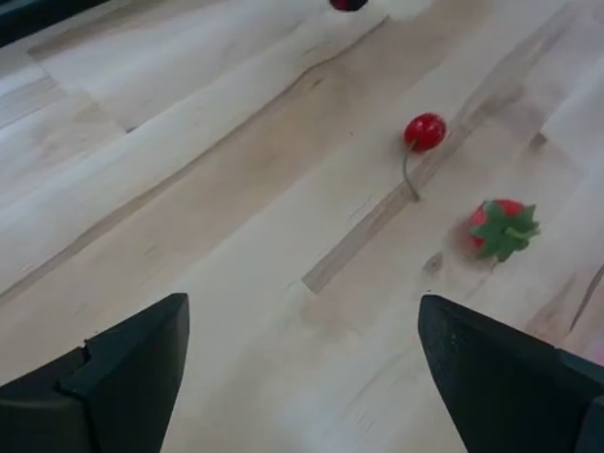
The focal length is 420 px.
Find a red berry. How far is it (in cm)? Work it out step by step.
Pixel: (425, 132)
Edge pixels: (410, 148), (440, 117)
Span in the image = √((440 - 410)² + (148 - 117)²) = 43 px
Actual span ≈ 2.6 cm
Distance from the camera = focal length × actual span / span in the image = 420 × 2.6 / 43 = 25.4 cm
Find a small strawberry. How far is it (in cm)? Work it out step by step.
Pixel: (503, 225)
Edge pixels: (504, 199), (504, 260)
Span in the image = 260 - 199 = 61 px
Actual span ≈ 3.6 cm
Distance from the camera = focal length × actual span / span in the image = 420 × 3.6 / 61 = 24.8 cm
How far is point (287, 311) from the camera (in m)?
0.222
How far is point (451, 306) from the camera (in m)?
0.097
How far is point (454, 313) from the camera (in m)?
0.092
